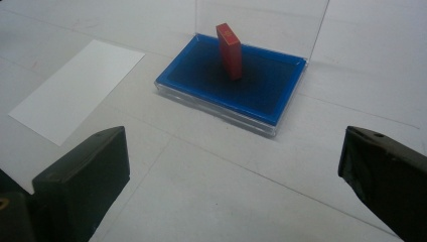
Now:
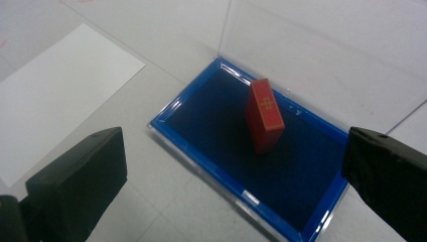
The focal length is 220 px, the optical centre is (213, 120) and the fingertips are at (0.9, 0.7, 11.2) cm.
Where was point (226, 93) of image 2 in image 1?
[206, 53]
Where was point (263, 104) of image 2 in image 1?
[225, 34]
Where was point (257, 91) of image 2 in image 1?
[220, 29]
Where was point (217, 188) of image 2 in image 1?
[210, 110]
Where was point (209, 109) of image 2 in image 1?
[196, 63]
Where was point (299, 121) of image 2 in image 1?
[259, 58]
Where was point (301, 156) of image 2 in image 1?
[263, 75]
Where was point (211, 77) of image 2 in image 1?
[194, 46]
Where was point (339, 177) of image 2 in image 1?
[291, 79]
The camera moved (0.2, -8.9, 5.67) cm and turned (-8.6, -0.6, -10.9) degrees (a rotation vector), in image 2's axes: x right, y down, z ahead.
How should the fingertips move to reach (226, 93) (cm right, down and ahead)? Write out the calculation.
In image 1: (206, 53)
Lens distortion: small
With the camera's turn undone = (206, 53) rotated by (8.6, 0.6, 10.9) degrees = (225, 15)
Shift in y = 15 - 93 = -78 px
Pixels from centre = 15 - 120 = -105 px
Depth = (focal length * move down - pixels from centre * move ahead) / shift = (220 * (-8.9) - (-105) * 5.67) / (-78) = (-1958 - (-595.35)) / (-78) = -1362.65 / (-78) = 17.5 cm
Right of the camera = (x - centre x) * depth / focal length = (226 - 213) * 17.5 / 220 = 1.0 cm
Down from the camera = (y - centre y) * depth / focal length = (93 - 120) * 17.5 / 220 = -2.1 cm
Offset = (right, down, depth) - fingertips = (1.0, -2.1, 17.5) - (0.9, 0.7, 11.2) = (0.1, -2.8, 6.3) cm
Would the fingertips close on that exact spot? no
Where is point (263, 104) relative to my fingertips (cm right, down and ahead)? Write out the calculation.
In image 1: (225, 34)
Lens distortion: small
With the camera's turn undone = (225, 34) rotated by (8.6, 0.6, 10.9) degrees = (249, -2)
Shift in y = -2 - 104 = -106 px
Pixels from centre = -2 - 120 = -122 px
Depth = (focal length * move down - pixels from centre * move ahead) / shift = (220 * (-8.9) - (-122) * 5.67) / (-106) = (-1958 - (-691.74)) / (-106) = -1266.26 / (-106) = 11.9 cm
Right of the camera = (x - centre x) * depth / focal length = (263 - 213) * 11.9 / 220 = 2.7 cm
Down from the camera = (y - centre y) * depth / focal length = (104 - 120) * 11.9 / 220 = -0.9 cm
Offset = (right, down, depth) - fingertips = (2.7, -0.9, 11.9) - (0.9, 0.7, 11.2) = (1.8, -1.6, 0.7) cm
Would the fingertips close on that exact spot? maybe
